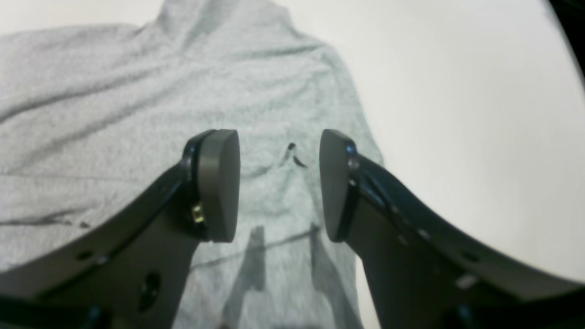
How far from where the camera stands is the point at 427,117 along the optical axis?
0.917 ft

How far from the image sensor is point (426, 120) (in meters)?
0.278

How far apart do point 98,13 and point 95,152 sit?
0.653 ft

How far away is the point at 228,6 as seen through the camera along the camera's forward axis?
0.335 metres

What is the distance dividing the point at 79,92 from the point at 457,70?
42.8cm

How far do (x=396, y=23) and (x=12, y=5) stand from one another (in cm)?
49.7

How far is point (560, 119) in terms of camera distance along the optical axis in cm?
28.2

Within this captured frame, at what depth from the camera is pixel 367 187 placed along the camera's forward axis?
0.258 ft

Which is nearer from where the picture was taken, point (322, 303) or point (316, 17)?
point (322, 303)

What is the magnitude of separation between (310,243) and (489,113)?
0.240m

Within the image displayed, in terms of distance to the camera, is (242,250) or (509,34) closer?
(242,250)

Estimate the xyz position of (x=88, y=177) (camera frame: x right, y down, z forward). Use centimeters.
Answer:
(-19.5, 1.2, 25.0)

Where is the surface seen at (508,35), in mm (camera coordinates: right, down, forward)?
(274, -164, 327)

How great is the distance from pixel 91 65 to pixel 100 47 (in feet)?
0.091

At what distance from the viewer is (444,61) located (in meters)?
0.308

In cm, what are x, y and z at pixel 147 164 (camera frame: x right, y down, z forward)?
(-14.1, 0.1, 25.6)

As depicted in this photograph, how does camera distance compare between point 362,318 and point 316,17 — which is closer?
point 362,318

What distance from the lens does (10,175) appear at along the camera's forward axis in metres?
0.250

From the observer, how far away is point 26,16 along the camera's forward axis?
32.7 centimetres

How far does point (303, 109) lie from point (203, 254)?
172mm

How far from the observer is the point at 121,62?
0.989 feet
